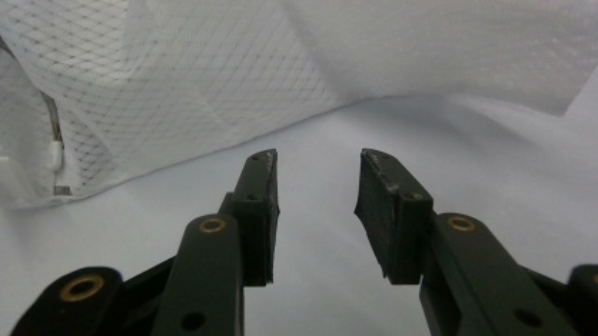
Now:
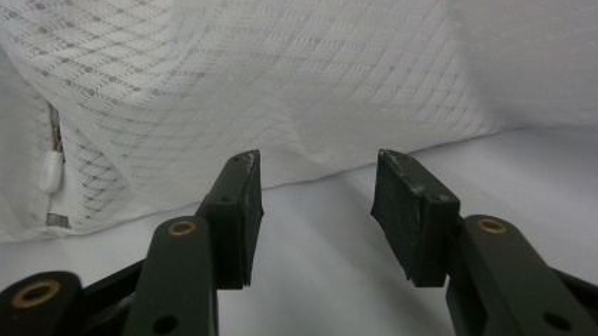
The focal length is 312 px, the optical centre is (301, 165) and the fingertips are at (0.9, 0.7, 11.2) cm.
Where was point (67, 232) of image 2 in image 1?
[69, 198]
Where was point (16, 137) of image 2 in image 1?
[28, 134]
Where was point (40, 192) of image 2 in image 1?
[48, 171]
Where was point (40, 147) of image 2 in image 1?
[45, 140]
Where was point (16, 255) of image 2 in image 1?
[32, 218]
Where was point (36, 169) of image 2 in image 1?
[43, 155]
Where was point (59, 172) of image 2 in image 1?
[60, 155]
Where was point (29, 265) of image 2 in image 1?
[44, 229]
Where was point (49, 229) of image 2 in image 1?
[56, 198]
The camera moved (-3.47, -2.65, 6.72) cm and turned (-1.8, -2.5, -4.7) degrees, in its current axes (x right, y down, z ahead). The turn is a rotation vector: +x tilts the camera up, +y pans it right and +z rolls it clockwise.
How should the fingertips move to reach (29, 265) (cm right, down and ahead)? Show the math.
Match in image 1: (44, 229)
Lens distortion: small
Corrected for the turn = (44, 229) rotated by (1.8, 2.5, 4.7) degrees = (63, 197)
Shift in y = 197 - 265 = -68 px
Pixels from centre = 197 - 165 = 32 px
Depth = (focal length * move down - pixels from centre * move ahead) / shift = (312 * (-2.65) - 32 * 6.72) / (-68) = (-826.8 - 215.04) / (-68) = -1041.84 / (-68) = 15.3 cm
Right of the camera: about -13.5 cm
Down from the camera: about 4.9 cm
Offset = (right, down, depth) - fingertips = (-13.5, 4.9, 15.3) - (0.9, 0.7, 11.2) = (-14.4, 4.2, 4.1) cm
Would the fingertips close on that exact spot? no
